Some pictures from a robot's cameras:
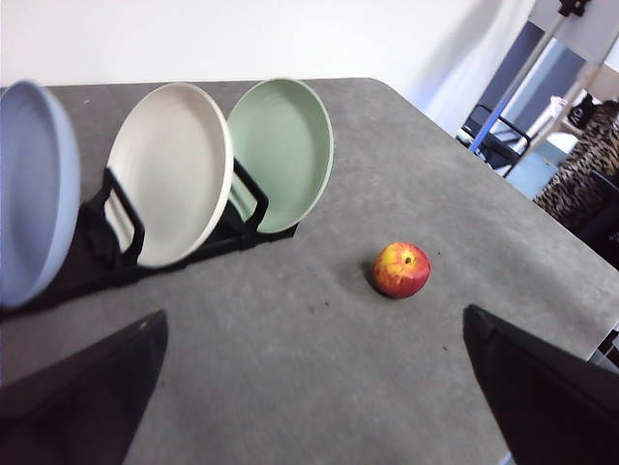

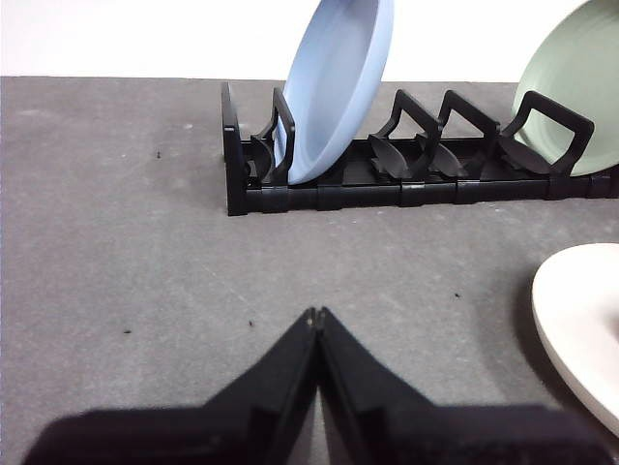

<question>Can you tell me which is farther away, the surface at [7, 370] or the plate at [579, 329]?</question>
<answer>plate at [579, 329]</answer>
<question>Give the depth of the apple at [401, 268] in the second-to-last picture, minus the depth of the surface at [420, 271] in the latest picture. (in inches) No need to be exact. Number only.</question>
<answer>9</answer>
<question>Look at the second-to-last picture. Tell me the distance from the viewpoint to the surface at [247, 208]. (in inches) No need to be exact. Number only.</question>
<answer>24</answer>
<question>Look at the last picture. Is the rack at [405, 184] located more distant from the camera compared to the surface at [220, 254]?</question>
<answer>Yes.</answer>
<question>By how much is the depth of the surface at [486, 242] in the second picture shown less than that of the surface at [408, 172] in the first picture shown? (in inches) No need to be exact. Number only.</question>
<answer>20</answer>
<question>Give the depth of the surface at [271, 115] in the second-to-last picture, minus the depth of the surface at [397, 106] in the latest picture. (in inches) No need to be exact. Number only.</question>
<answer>5</answer>
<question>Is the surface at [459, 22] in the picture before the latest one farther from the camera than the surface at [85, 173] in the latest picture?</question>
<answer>Yes.</answer>
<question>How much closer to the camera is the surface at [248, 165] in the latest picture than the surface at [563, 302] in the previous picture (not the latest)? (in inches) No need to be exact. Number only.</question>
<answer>12</answer>
